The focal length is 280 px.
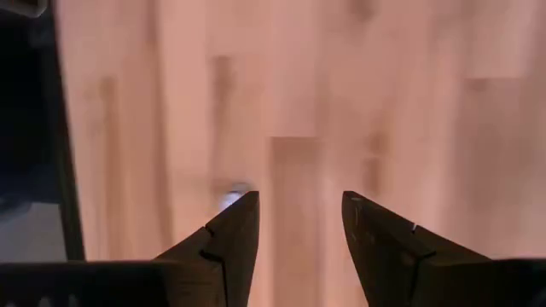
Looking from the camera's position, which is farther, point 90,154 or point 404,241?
point 90,154

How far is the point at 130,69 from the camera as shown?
231 millimetres

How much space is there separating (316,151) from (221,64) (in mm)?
102

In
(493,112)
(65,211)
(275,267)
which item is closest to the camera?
(493,112)

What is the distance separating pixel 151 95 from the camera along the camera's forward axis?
9.15 inches

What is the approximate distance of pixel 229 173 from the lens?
0.772ft

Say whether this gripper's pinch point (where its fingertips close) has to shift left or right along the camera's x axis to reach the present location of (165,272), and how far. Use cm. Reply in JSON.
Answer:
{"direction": "left", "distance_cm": 2.5}

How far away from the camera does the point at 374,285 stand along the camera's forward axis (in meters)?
0.08

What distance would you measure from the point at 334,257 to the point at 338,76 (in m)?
0.15

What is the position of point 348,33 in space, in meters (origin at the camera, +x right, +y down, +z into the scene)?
(0.052, -0.088, 0.202)

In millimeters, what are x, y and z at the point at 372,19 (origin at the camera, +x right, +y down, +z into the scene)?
(68, -97, 197)

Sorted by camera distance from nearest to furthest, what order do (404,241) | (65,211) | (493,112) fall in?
(404,241) → (493,112) → (65,211)

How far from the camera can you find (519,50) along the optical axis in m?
0.19

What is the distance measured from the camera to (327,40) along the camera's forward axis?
8.05 inches

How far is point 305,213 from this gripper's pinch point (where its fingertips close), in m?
0.13

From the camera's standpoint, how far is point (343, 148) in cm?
21.7

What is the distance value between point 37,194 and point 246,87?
0.23 m

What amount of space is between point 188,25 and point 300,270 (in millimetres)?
224

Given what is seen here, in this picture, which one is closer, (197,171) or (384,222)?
(384,222)

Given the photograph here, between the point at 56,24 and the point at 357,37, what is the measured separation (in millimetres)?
249

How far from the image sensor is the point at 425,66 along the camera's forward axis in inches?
7.78

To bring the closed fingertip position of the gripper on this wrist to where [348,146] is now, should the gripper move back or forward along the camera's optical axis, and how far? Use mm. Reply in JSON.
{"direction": "forward", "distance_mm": 107}

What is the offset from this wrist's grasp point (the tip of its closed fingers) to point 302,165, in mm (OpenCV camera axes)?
(9, -10, 116)

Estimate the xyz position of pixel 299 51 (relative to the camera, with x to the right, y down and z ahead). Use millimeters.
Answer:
(16, -78, 209)

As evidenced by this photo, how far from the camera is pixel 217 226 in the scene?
75mm
